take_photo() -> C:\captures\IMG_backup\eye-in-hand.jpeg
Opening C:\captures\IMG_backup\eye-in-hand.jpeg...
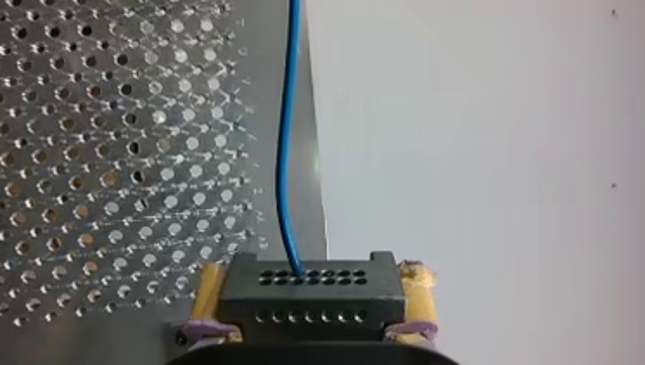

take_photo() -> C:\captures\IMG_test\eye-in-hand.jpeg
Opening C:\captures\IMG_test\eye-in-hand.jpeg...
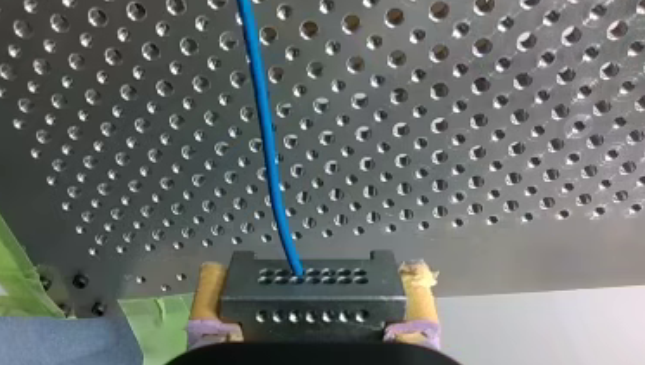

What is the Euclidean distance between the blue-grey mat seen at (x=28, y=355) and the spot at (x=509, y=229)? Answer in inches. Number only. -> 14.9
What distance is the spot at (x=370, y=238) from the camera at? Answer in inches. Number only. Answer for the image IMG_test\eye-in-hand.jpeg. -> 13.0
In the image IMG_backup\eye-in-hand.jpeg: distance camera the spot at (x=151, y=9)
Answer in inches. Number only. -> 14.2
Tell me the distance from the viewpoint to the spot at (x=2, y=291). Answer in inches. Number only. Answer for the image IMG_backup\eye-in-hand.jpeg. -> 13.7
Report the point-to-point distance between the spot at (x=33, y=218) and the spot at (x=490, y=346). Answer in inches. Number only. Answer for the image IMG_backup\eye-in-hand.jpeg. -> 15.1
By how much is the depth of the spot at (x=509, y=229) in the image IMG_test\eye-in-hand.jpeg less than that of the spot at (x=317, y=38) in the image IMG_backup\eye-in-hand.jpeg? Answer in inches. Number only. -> 2.9
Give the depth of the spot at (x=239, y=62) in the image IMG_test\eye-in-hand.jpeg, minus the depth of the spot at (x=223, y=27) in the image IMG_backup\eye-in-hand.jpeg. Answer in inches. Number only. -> -4.4
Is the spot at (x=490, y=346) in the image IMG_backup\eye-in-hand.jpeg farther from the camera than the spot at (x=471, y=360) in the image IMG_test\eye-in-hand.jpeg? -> Yes
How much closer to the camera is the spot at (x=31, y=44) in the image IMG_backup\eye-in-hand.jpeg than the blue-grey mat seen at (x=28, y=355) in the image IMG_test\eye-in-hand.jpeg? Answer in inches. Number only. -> 2.7
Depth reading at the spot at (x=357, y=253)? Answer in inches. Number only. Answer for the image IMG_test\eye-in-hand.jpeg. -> 13.4
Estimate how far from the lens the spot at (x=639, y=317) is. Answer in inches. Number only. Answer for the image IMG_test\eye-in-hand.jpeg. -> 14.1
